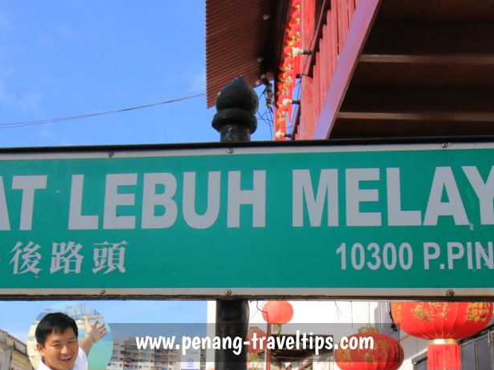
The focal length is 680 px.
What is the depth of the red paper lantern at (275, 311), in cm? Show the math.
Edges: (261, 312), (293, 312)
Actual size ≈ 36.6 cm
Apparent size = 293 − 261 = 32 px
Distance = focal length × actual size / apparent size = 680 × 36.6 / 32 = 777.8 cm
